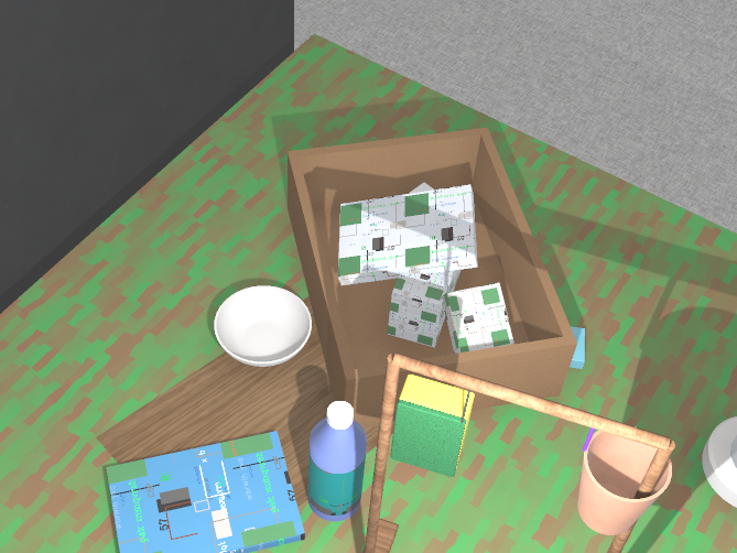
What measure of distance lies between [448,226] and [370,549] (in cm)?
47.4

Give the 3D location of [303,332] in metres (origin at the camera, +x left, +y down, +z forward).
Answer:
(0.089, 0.076, 1.557)

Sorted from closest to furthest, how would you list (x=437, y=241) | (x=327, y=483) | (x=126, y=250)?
(x=327, y=483)
(x=437, y=241)
(x=126, y=250)

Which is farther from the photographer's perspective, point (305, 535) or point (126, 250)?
point (126, 250)

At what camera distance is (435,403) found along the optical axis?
104.6cm

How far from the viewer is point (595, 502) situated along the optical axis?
100.6 centimetres

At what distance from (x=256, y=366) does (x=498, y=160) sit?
46.2 cm

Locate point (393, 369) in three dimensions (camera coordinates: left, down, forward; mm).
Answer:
(-22, 82, 1000)

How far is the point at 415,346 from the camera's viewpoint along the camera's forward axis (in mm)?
1574

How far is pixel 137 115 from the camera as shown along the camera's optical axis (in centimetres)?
172.9

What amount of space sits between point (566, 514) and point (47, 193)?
2.765 feet

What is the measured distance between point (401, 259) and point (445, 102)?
0.458 m

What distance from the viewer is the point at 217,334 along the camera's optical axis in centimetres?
152.4

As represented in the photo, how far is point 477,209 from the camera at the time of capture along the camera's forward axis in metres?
1.742

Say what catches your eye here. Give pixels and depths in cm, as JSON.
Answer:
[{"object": "sponge", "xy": [431, 425], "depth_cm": 105.4}, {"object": "bottle", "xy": [336, 464], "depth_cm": 129.6}, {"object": "book", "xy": [203, 505], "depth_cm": 139.1}, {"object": "cup", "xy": [620, 478], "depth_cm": 106.6}]

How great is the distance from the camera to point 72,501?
4.595ft

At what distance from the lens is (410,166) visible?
1.696m
